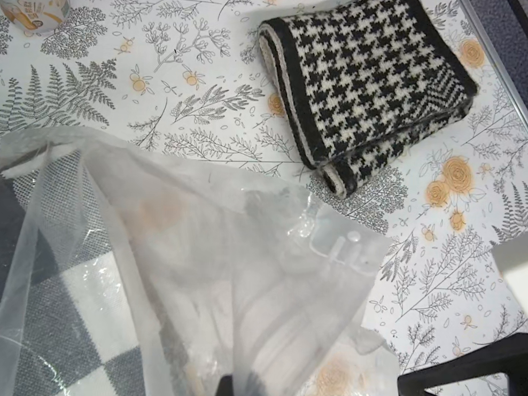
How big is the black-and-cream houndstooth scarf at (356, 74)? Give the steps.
Actual size ≈ 17.5 cm
Edges: (315, 12), (406, 148)
Size in the image = √((406 − 315)² + (148 − 12)²) = 164 px
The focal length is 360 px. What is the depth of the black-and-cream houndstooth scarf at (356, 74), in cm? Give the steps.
Distance from the camera = focal length × actual size / size in the image = 360 × 17.5 / 164 = 38.4 cm
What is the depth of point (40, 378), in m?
0.281
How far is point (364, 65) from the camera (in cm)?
40.4
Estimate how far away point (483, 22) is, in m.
0.574
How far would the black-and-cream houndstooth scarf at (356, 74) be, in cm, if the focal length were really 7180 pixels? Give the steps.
Distance from the camera = focal length × actual size / size in the image = 7180 × 17.5 / 164 = 766.2 cm
